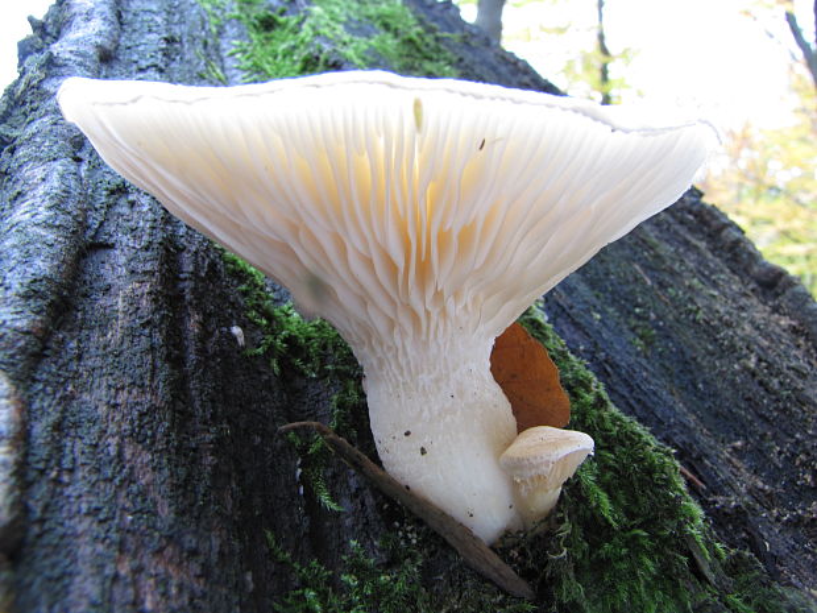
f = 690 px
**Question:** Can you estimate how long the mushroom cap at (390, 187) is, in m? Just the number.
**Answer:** 0.084

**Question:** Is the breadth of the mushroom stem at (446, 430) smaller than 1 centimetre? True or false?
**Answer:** false

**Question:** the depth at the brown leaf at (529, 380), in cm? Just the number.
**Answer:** 12.4

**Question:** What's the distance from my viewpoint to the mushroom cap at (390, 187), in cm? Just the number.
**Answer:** 9.4

